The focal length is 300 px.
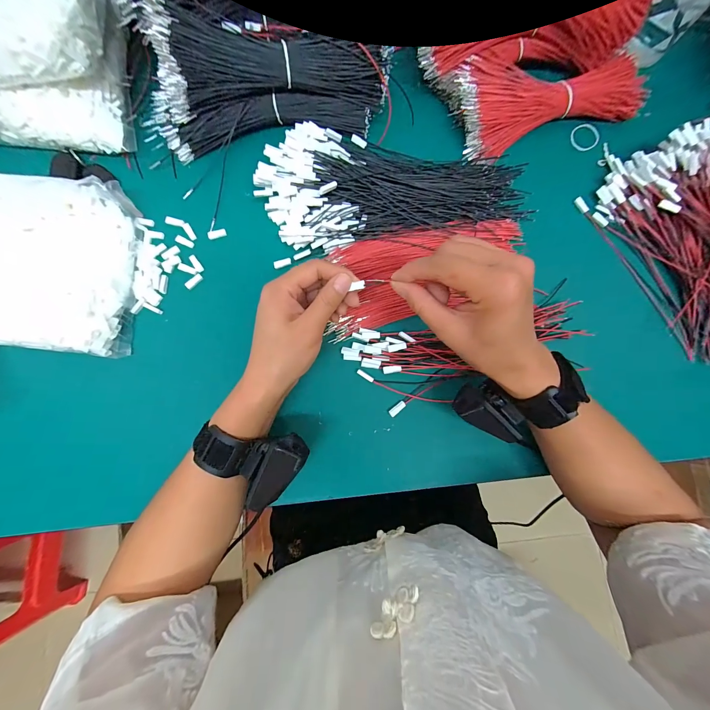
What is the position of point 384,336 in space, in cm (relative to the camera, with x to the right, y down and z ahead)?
(3.2, -2.0, 32.4)

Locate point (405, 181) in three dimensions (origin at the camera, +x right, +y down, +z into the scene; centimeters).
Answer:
(5.7, -19.6, 34.0)

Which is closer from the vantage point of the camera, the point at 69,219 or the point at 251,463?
the point at 251,463

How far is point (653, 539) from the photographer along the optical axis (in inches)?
9.18

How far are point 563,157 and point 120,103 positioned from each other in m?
0.538

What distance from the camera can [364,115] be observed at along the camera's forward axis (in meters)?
0.341

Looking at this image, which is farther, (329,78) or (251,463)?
(329,78)

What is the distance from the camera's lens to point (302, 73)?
31.6cm

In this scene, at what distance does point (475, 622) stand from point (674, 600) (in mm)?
126

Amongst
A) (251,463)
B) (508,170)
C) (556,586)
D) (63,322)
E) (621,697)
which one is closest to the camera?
(621,697)

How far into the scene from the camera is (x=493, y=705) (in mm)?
150

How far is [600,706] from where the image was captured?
153 mm

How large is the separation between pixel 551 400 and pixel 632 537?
13.9 cm

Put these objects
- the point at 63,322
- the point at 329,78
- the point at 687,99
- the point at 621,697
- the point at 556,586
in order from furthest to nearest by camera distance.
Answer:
the point at 556,586 → the point at 687,99 → the point at 329,78 → the point at 63,322 → the point at 621,697

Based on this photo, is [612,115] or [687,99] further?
[687,99]

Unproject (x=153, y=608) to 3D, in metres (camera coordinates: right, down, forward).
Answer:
(-0.148, 0.186, 0.221)

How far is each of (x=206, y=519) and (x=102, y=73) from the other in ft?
1.547

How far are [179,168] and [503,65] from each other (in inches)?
15.47

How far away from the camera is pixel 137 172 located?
1.138 ft

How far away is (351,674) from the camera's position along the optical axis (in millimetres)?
186

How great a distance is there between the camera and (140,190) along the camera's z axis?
34.7cm

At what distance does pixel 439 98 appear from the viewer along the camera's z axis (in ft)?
1.174

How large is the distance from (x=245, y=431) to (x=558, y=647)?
0.248 m
